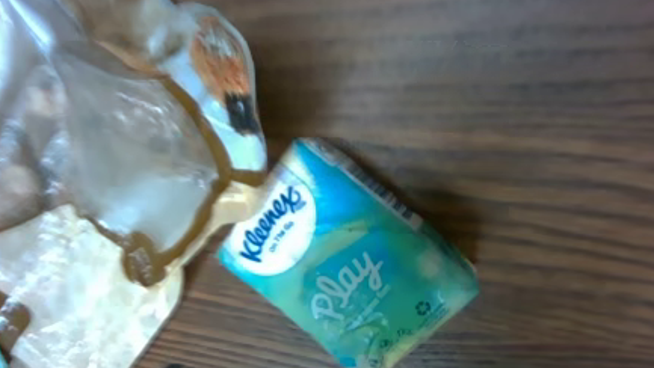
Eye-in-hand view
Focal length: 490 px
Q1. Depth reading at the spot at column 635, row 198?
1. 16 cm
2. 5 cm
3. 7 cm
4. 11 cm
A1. 1.

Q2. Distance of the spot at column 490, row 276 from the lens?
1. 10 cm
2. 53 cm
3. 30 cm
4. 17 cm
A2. 4.

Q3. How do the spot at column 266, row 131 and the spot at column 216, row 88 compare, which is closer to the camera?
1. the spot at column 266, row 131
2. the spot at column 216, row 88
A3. 2.

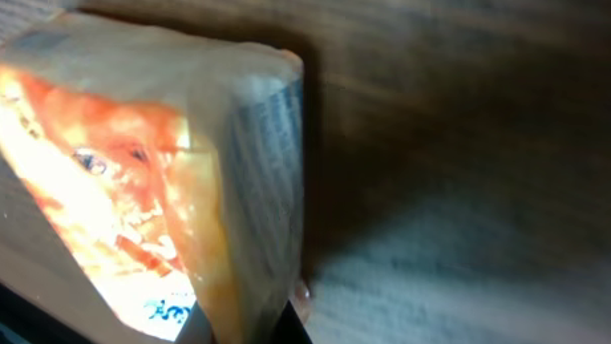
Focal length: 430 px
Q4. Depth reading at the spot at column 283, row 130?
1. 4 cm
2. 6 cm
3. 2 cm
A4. 2.

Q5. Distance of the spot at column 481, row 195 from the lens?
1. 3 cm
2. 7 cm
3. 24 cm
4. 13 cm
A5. 2.

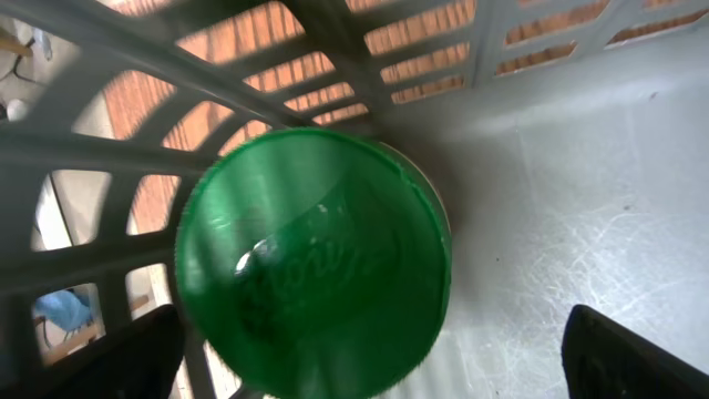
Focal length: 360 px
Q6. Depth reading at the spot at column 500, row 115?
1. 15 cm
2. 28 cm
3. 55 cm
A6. 1.

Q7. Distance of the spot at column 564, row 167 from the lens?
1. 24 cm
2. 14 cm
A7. 2.

